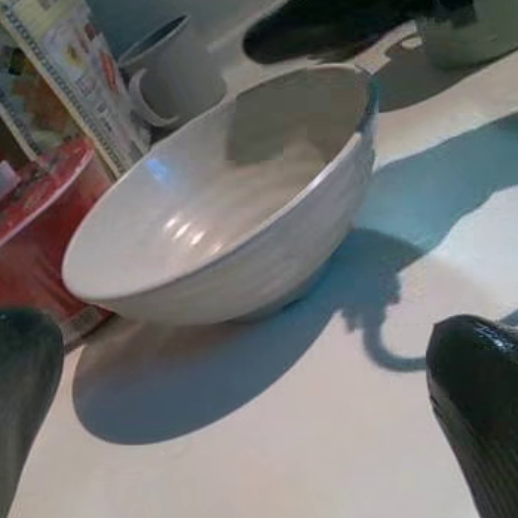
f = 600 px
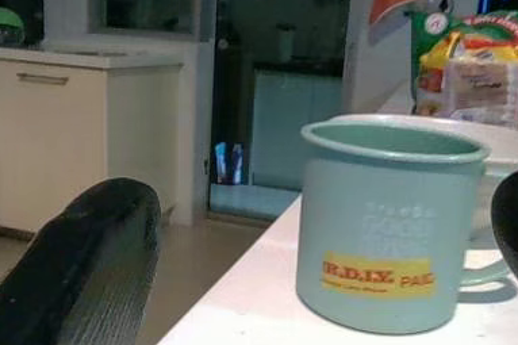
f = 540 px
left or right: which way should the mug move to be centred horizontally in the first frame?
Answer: right
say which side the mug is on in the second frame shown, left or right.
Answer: right
